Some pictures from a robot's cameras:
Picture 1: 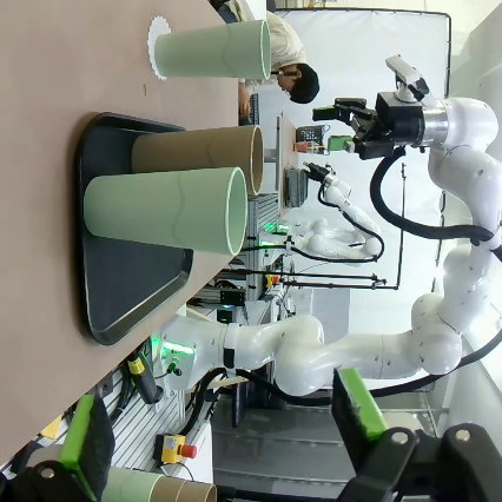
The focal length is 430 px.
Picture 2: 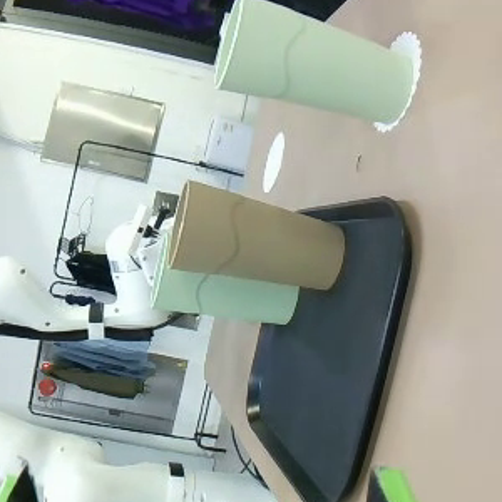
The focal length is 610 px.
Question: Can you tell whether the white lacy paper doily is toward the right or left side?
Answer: right

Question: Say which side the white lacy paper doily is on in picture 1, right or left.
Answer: left

